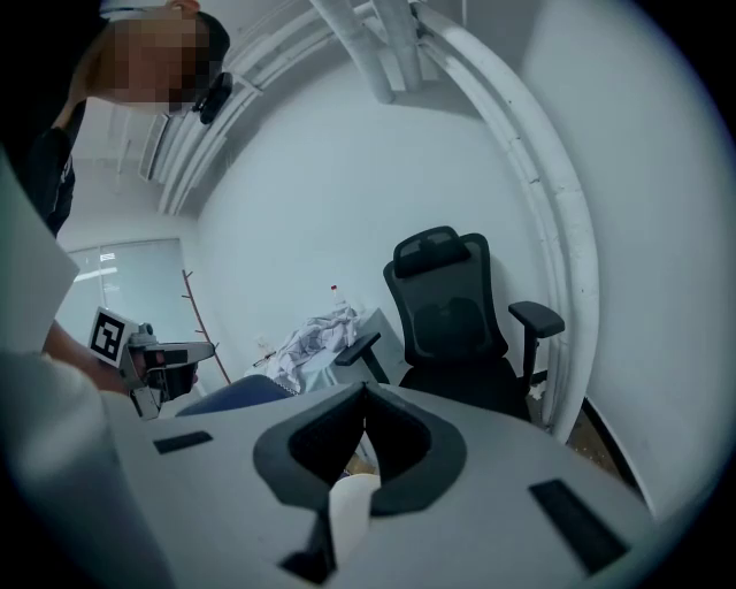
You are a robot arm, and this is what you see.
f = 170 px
Straight-line distance, point (250, 289) to point (254, 335)?
Options: 334mm | 234mm | 164mm | 478mm
478mm
How far does point (452, 269) sit from point (277, 308)?
Options: 1289mm | 2754mm
1289mm
What's the z-distance of point (250, 289) from the camera?
Options: 794mm | 2524mm | 4500mm | 1416mm
1416mm
In terms of distance to the camera, which is greater: point (422, 303) or point (336, 226)?
Options: point (422, 303) | point (336, 226)
point (336, 226)
Depth of point (444, 268) from the viewer?
Options: 1184mm | 734mm
734mm
Which has more distance from the camera: point (452, 269) or point (277, 308)?
Options: point (277, 308) | point (452, 269)
point (277, 308)
What's the depth to point (254, 335)?
Options: 333mm | 155mm | 716mm | 1540mm
1540mm
In three-dimensional space, how far apart are point (336, 226) and point (444, 268)?
Options: 666mm | 955mm | 1370mm
666mm
